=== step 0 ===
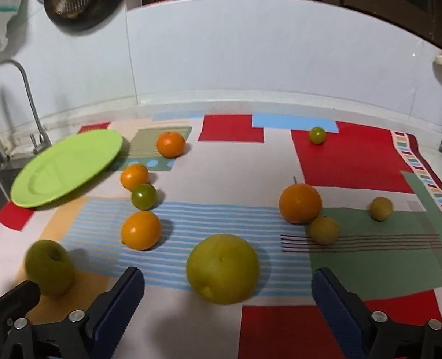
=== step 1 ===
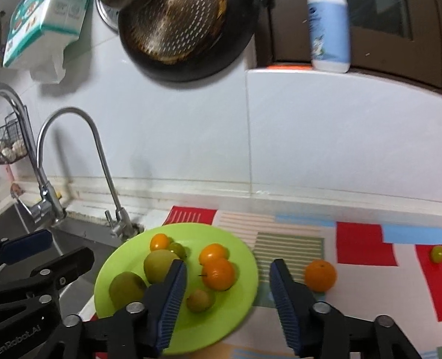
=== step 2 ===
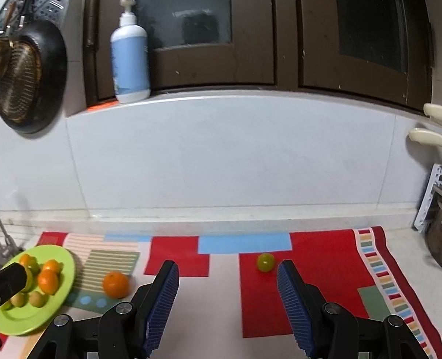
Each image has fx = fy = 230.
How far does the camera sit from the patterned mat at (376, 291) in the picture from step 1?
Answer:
214 millimeters
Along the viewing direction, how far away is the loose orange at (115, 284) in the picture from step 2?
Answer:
264 millimeters
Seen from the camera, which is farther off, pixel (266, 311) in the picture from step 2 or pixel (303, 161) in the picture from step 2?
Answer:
pixel (303, 161) in the picture from step 2
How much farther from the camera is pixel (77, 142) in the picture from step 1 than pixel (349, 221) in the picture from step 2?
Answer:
96 millimeters
